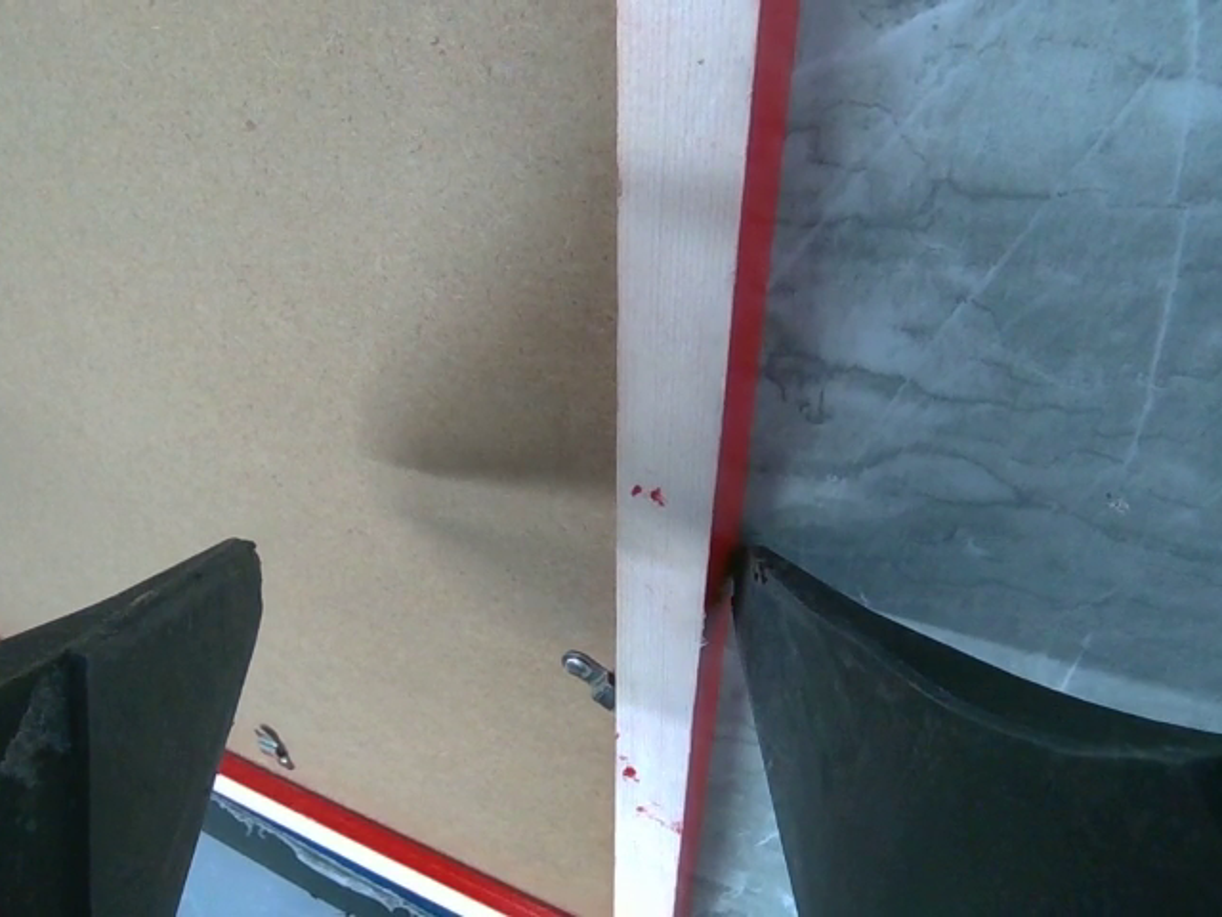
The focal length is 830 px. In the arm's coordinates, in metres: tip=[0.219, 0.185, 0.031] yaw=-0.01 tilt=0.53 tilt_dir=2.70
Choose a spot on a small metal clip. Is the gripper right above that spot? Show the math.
Small metal clip: at (579, 663)
Going straight down, the gripper lands at: (527, 515)
Gap right in the image ≈ 0.012 m
Gap up in the image ≈ -0.037 m
Image right, in the arm's axes = (cos(yaw), sin(yaw)) = (cos(-0.01), sin(-0.01)) = (1.000, -0.010)
Image up, in the arm's axes = (-sin(yaw), cos(yaw)) = (0.010, 1.000)
Move = gap right × image right + gap up × image up = 0.012 × (1.000, -0.010) + (-0.037) × (0.010, 1.000) = (0.012, -0.037) m
New position = tip + move = (0.219, 0.185) + (0.012, -0.037) = (0.231, 0.148) m
Length of the move = √(0.012² + (-0.037)²) = 0.039 m
Lined up (within 0.02 m)? 0.039 ≥ 0.02, so no
